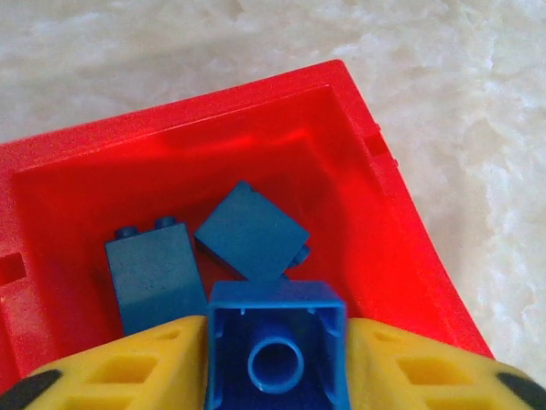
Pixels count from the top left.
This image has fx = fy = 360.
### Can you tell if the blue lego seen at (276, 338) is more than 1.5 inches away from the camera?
Yes

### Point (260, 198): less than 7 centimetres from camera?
No

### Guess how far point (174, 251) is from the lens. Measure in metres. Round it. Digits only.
0.14

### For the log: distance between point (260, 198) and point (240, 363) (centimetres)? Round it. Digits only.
8

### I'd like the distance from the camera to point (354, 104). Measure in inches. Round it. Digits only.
5

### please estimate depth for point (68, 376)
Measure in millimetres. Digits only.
62

